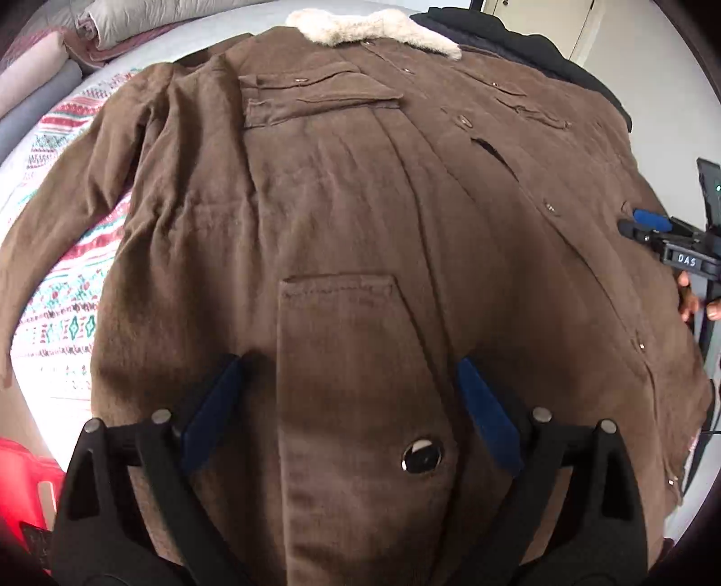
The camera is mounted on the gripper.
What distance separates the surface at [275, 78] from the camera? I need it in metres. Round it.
approx. 0.21 metres
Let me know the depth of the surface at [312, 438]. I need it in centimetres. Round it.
approx. 9 centimetres
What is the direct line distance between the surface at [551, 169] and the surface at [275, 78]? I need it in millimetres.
approx. 272 millimetres
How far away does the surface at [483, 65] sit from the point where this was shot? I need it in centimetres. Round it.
approx. 32 centimetres
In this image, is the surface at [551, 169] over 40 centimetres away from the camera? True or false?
false
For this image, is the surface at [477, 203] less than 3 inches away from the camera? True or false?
false
